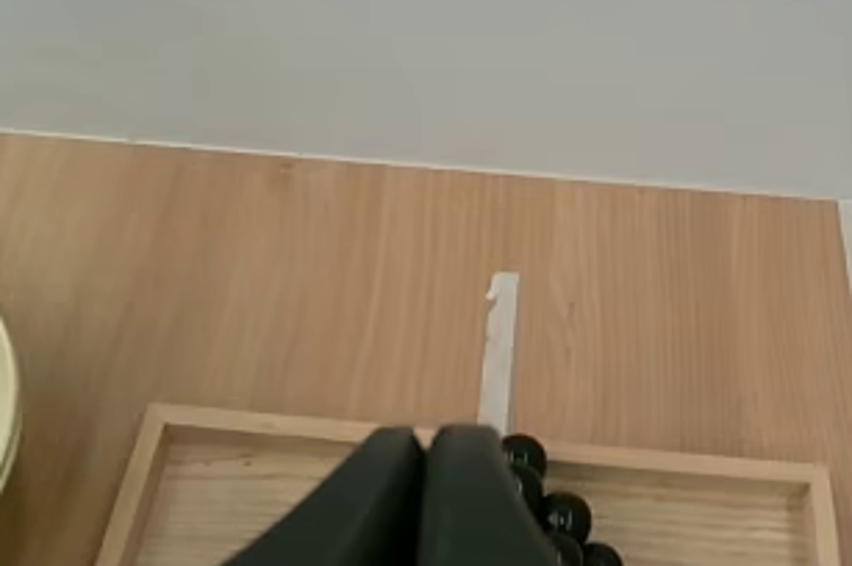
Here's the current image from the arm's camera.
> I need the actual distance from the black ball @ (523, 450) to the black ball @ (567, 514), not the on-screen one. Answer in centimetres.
2.9
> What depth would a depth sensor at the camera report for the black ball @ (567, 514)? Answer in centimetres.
37.1
